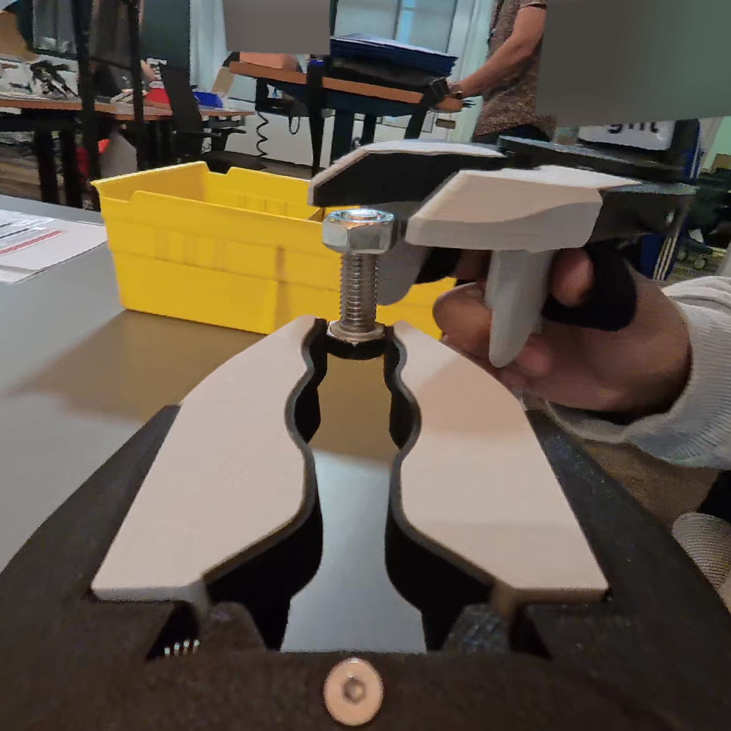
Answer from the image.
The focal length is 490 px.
Pixel column 687, row 608 closer than the nut at column 352, row 330? -> Yes.
Which is closer to where the photo was taken from, the yellow bin at column 208, row 239 or the bolt at column 359, row 277? Answer in a sentence. -> In the depth comparison of the yellow bin at column 208, row 239 and the bolt at column 359, row 277, the closer one is the bolt.
Work out how far the bolt at column 359, row 277 is from the nut at column 352, row 330. Answer in a sentence. -> In the real scene, the bolt at column 359, row 277 and the nut at column 352, row 330 are separated by 1.4 cm, point to point.
Measure the straight-line distance from the yellow bin at column 208, row 239 to pixel column 687, row 608. Answer in a sentence. -> The estimated distance from pixel column 687, row 608 to the yellow bin at column 208, row 239 is 37.0 cm.
